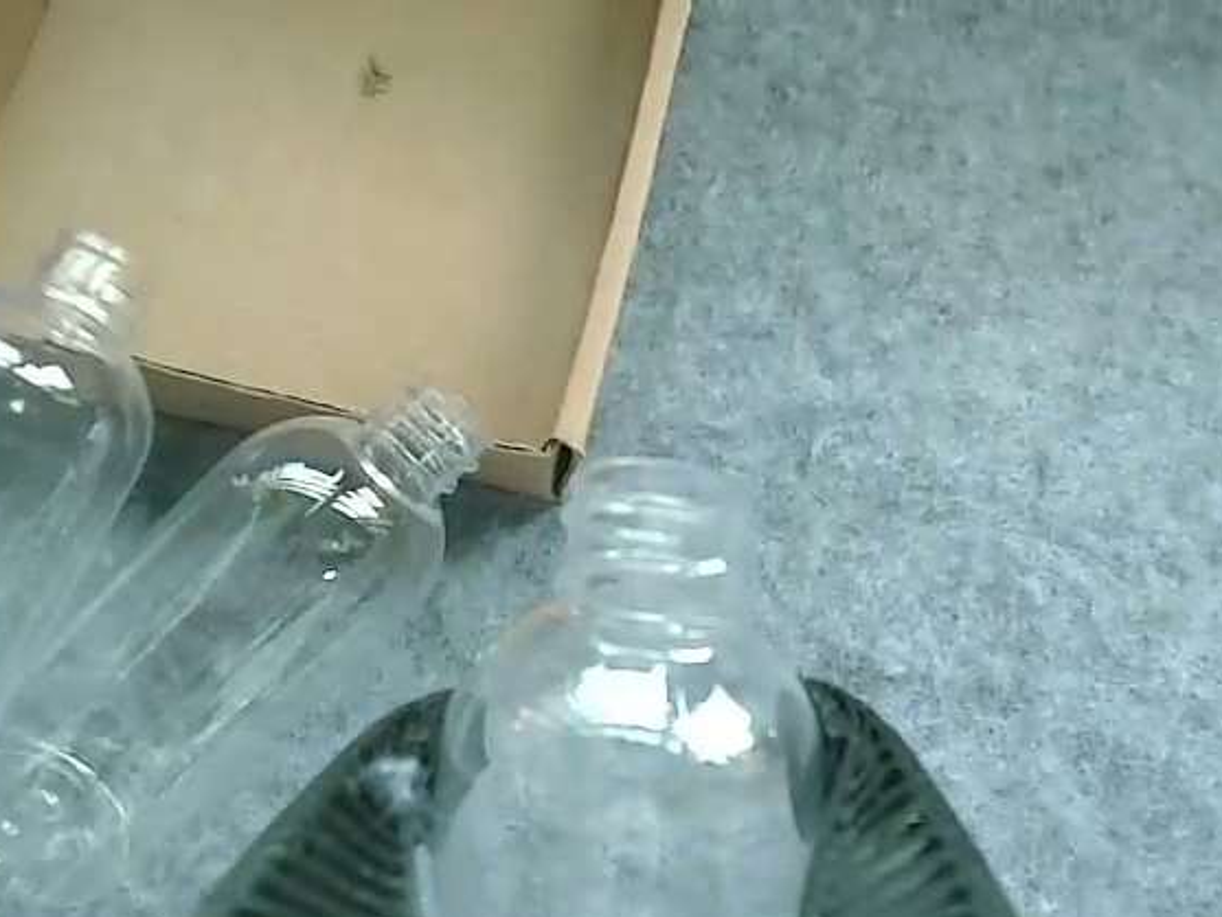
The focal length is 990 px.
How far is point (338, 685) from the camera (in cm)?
20.6
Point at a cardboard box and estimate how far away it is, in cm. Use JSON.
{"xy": [363, 196], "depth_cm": 23.2}
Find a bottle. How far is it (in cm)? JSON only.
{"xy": [358, 481], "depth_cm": 16.8}
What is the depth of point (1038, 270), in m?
0.25
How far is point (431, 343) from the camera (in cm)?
22.5
